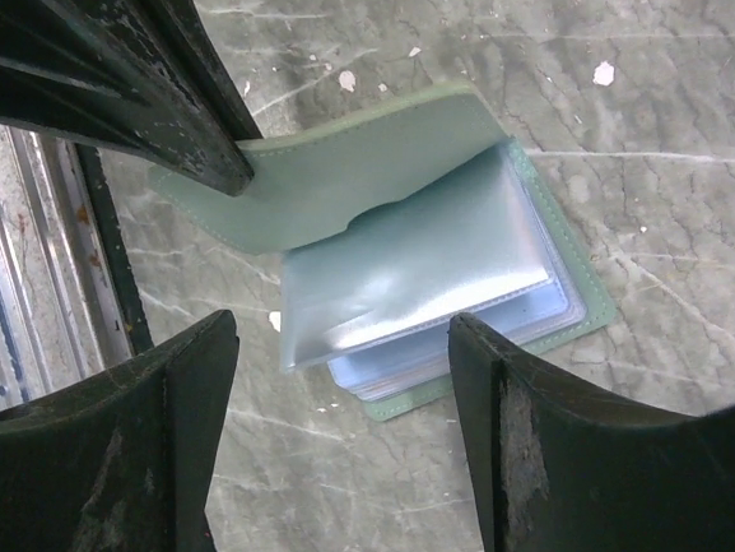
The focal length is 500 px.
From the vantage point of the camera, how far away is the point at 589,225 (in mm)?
179

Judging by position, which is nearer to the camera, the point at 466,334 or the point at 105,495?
the point at 105,495

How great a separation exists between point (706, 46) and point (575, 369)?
0.12 meters

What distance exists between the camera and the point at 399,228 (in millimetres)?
171

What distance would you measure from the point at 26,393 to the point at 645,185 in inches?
12.77

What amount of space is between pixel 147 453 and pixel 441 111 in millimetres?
103

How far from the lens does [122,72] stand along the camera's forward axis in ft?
0.35

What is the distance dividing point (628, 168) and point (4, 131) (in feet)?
0.99

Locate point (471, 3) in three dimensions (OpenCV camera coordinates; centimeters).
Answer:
(3.9, -10.1, 18.1)

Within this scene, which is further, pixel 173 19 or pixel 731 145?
pixel 731 145

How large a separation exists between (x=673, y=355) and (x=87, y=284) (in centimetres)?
27.2

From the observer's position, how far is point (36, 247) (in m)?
0.26

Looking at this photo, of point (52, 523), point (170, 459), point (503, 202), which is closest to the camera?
point (52, 523)

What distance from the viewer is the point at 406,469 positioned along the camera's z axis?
0.21m

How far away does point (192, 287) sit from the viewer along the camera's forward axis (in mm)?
236

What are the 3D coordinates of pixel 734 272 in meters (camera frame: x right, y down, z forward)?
(0.123, -0.001, 0.168)

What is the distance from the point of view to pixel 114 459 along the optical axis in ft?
0.25

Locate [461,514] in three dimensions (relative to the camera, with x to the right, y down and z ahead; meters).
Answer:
(0.039, 0.098, 0.210)

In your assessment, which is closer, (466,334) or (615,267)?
(466,334)

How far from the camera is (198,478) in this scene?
0.11 meters

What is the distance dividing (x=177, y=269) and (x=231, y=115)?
0.13 meters

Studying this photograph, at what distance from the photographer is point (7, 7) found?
0.340 feet

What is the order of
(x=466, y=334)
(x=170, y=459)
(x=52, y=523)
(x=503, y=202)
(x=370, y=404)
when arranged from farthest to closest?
(x=370, y=404)
(x=503, y=202)
(x=466, y=334)
(x=170, y=459)
(x=52, y=523)
